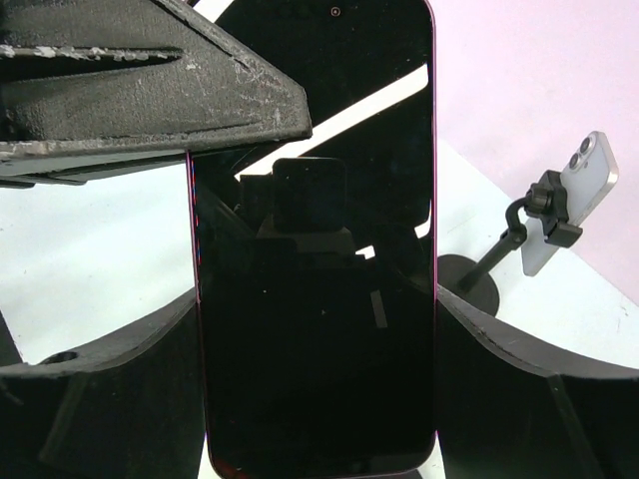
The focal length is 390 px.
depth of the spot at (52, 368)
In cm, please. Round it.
Roughly 7 centimetres from the viewpoint.
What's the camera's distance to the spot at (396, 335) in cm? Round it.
Approximately 12 centimetres.
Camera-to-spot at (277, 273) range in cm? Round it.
11 centimetres.
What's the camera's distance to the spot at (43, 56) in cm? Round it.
9 centimetres from the camera.
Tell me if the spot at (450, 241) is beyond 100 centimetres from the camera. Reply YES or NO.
NO
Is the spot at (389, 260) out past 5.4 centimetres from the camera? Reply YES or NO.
YES
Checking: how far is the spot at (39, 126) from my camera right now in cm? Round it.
Close to 9 centimetres.
